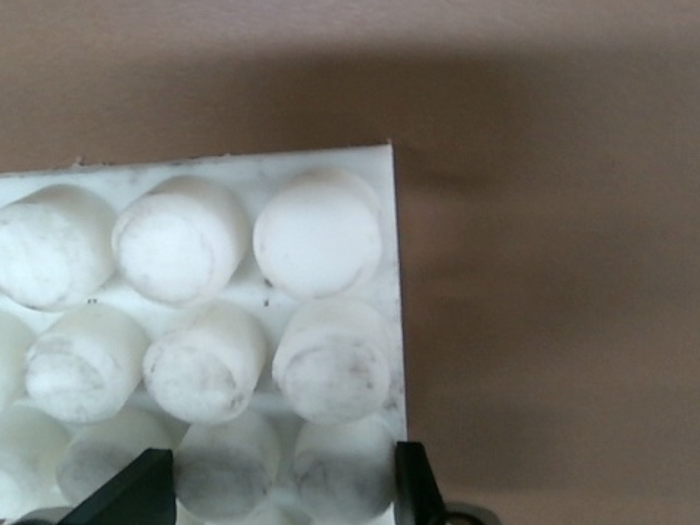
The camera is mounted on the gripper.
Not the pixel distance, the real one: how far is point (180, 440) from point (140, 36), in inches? 4.1 inches or so.
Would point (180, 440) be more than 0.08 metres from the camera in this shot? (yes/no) Yes.
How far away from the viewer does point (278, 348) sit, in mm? Looks like 135 millimetres.
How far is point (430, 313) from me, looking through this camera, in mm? The depth is 149 millimetres.
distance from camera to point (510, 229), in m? 0.139 metres from the camera.
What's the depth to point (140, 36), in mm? It's about 127 millimetres away.
